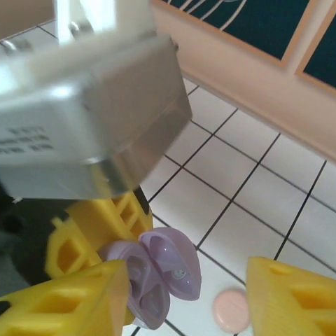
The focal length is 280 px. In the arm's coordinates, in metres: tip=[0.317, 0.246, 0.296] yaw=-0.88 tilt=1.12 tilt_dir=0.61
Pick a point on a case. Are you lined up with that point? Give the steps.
Case: pixel (156, 276)
Spot straight below the gripper: (170, 306)
Error right in the picture: about -0.008 m
Error up in the picture: about 0.012 m
Picture right, in the arm's axes = (cos(yaw), sin(yaw)) = (cos(-0.88), sin(-0.88)) = (0.637, -0.771)
Picture up, in the arm's axes = (-sin(yaw), cos(yaw)) = (0.771, 0.637)
Move = error right * picture right + error up * picture up = -0.008 * (0.637, -0.771) + 0.012 * (0.771, 0.637) = (0.004, 0.014) m
New position = tip + move = (0.317, 0.246) + (0.004, 0.014) = (0.321, 0.260) m
Distance to move = sqrt(0.004^2 + 0.014^2) = 0.015 m
Lined up (within 0.02 m)? 0.015 < 0.02, so yes
